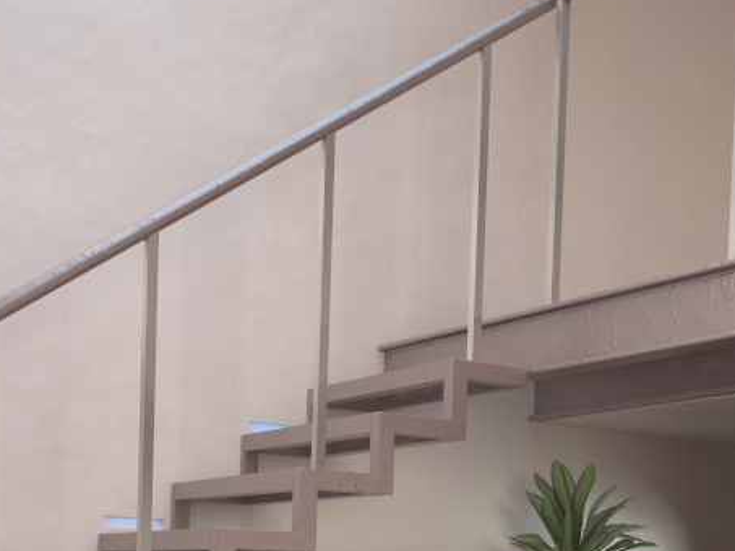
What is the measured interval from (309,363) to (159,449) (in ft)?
2.16

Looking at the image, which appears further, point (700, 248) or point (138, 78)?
point (700, 248)

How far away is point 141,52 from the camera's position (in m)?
5.20

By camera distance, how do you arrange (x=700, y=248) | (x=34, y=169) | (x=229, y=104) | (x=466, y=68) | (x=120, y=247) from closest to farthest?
1. (x=120, y=247)
2. (x=34, y=169)
3. (x=229, y=104)
4. (x=466, y=68)
5. (x=700, y=248)

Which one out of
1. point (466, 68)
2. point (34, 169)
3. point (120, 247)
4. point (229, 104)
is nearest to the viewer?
point (120, 247)

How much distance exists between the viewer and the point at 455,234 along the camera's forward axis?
5.74 m

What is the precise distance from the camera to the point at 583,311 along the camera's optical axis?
14.9 ft

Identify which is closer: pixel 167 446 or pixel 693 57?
pixel 167 446

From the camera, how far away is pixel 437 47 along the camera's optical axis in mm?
5830

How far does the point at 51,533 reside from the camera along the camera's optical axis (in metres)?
4.73

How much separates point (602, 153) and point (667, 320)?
207 centimetres

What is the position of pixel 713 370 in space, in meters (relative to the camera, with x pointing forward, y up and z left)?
(5.00, -0.31, -1.16)

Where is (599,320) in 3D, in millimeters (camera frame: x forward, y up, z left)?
(4462, -131, -686)

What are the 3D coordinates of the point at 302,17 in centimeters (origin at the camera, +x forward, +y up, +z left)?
(555, 86, 22)

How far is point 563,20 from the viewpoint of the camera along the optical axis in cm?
486

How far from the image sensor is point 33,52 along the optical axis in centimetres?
501

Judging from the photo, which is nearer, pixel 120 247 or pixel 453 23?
pixel 120 247

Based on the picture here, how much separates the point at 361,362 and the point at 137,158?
1.04 meters

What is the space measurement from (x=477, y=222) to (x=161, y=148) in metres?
1.16

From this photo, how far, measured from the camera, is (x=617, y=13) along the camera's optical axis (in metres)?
6.32

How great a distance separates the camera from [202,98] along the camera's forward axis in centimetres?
529

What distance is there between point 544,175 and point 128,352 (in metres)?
1.90

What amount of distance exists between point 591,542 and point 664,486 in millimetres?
795
